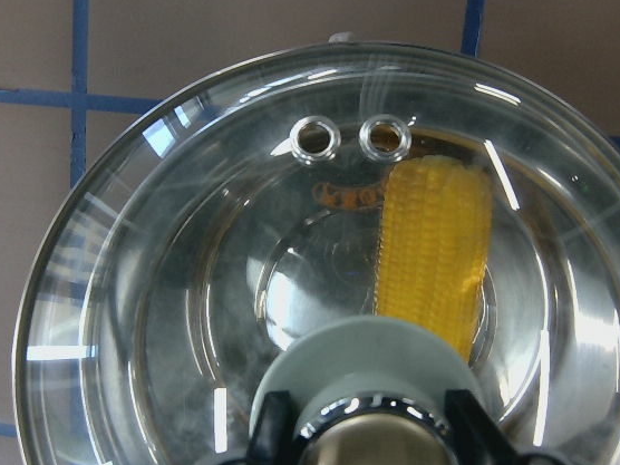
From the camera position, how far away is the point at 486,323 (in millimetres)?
259

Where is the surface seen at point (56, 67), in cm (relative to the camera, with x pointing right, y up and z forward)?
(-16.1, 10.5, 33.2)

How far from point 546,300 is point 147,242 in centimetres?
17.9

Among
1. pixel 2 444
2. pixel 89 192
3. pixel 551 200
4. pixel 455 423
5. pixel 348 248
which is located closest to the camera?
pixel 455 423

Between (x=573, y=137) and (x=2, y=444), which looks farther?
(x=2, y=444)

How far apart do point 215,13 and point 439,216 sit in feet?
0.630

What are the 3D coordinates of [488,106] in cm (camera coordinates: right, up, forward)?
(6.9, 4.8, 19.5)

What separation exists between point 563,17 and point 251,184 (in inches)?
8.18

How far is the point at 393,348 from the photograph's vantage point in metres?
0.148

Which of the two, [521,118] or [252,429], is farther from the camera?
[521,118]

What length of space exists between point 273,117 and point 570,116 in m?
0.112

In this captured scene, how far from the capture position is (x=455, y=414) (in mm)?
142

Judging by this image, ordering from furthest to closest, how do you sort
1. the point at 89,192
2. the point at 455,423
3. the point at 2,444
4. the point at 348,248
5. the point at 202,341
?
the point at 2,444 → the point at 348,248 → the point at 202,341 → the point at 89,192 → the point at 455,423

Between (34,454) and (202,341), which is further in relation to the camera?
(202,341)

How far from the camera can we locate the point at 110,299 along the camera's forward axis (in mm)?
209

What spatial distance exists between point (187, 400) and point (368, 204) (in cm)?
13.1

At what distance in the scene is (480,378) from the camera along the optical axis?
0.249 m

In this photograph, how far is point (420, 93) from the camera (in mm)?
197

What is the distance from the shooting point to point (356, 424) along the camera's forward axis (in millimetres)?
126

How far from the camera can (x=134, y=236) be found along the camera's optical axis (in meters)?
0.204

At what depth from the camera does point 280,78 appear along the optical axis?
0.644ft

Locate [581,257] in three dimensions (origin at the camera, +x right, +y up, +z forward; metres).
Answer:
(0.114, -0.010, 0.212)

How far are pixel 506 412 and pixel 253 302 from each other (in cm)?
13.8
